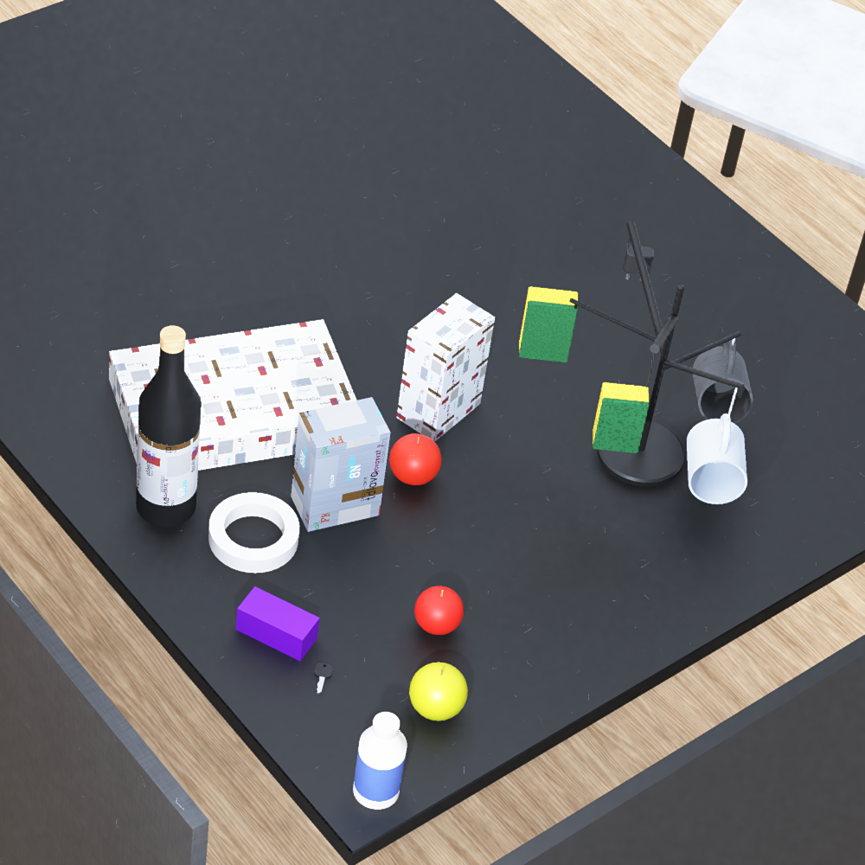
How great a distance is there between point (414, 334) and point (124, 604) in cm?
102.2

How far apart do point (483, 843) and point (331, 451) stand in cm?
93.8

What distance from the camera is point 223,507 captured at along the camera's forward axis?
10.079ft

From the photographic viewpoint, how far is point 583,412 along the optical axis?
3.291 meters

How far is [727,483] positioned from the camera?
124.62 inches

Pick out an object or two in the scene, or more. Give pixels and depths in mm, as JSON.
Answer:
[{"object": "key", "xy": [323, 674], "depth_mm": 2931}, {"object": "mug", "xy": [716, 461], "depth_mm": 3099}]

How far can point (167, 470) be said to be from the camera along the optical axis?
2.995 meters

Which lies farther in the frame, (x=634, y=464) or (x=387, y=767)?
(x=634, y=464)

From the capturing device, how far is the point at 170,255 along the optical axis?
11.216 feet

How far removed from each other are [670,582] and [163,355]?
713 millimetres

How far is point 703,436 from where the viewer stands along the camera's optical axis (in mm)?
3141

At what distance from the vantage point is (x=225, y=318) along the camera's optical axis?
131.60 inches

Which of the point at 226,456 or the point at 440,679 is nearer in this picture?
the point at 440,679

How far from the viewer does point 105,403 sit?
10.525 ft

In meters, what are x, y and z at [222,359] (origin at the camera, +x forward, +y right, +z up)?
(3.212, -0.276, 0.096)

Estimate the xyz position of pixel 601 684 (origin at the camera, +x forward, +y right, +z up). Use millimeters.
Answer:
(2970, 206, -307)

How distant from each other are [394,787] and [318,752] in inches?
4.57
